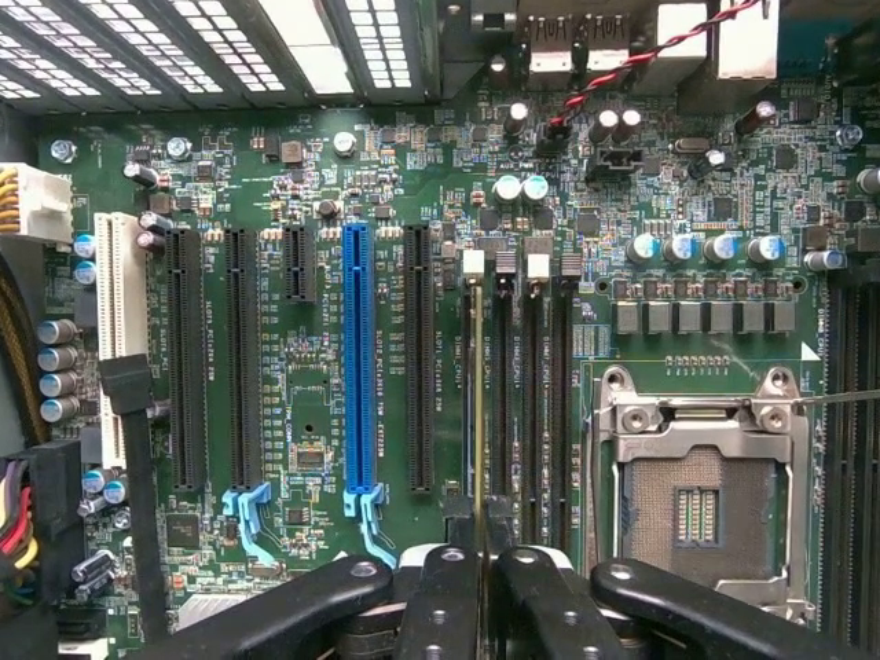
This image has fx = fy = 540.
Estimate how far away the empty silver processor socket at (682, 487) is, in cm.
18.8
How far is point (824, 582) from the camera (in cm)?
18.8
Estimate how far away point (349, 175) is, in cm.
18.9
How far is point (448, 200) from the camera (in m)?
0.188
